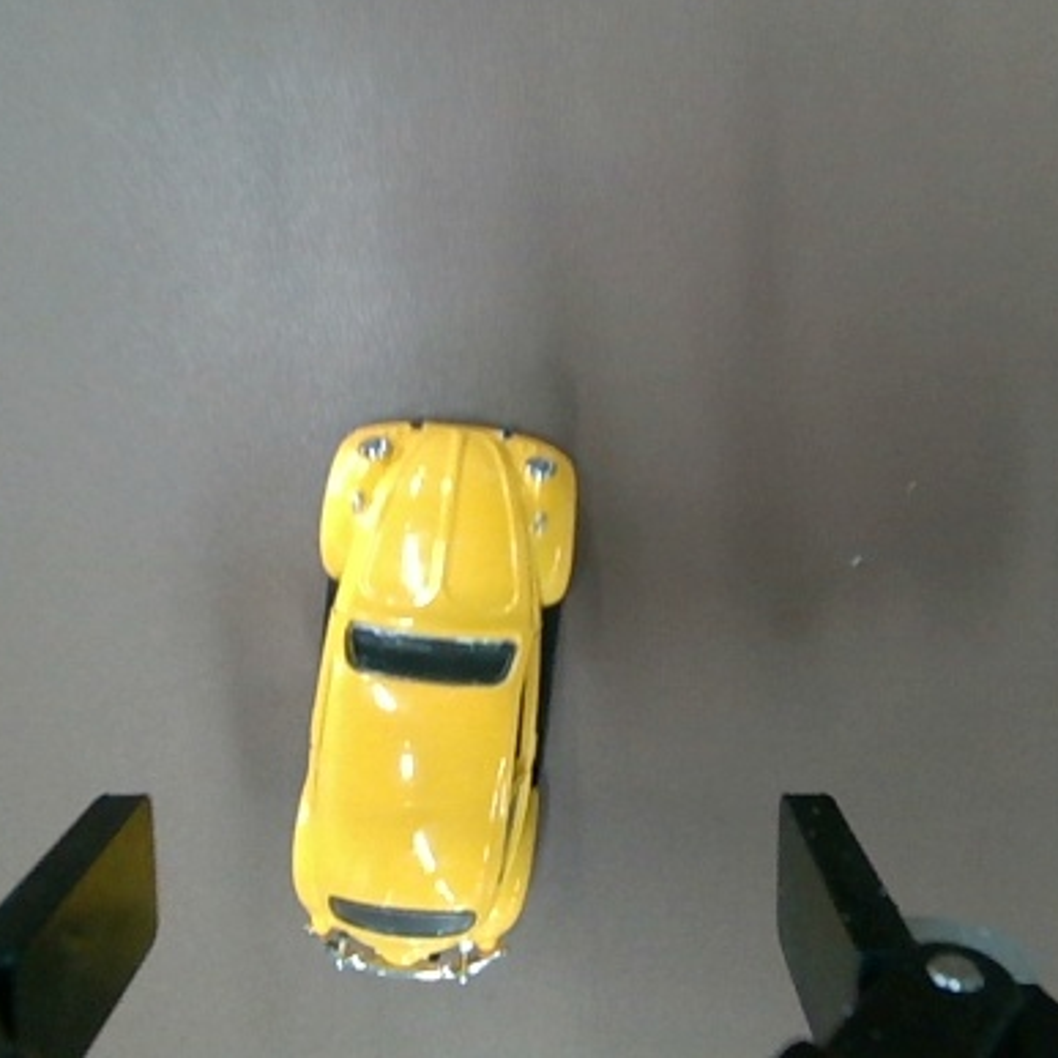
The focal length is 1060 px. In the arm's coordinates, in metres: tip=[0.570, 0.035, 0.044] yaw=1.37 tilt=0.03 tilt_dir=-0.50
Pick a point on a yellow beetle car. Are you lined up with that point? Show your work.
Yellow beetle car: at (446, 518)
Spot straight below the gripper: (475, 771)
Error right in the picture ~ -0.004 m
Error up in the picture ~ 0.043 m
Picture right, in the arm's axes = (cos(yaw), sin(yaw)) = (cos(1.37), sin(1.37)) = (0.199, 0.980)
Picture up, in the arm's axes = (-sin(yaw), cos(yaw)) = (-0.980, 0.199)
Move = error right * picture right + error up * picture up = -0.004 * (0.199, 0.980) + 0.043 * (-0.980, 0.199) = (-0.043, 0.005) m
Goal = tip + move = (0.570, 0.035) + (-0.043, 0.005) = (0.527, 0.040) m
Length of the move = sqrt((-0.043)**2 + 0.005**2) = 0.043 m
Lined up (within 0.02 m)? 0.043 >= 0.02, so no
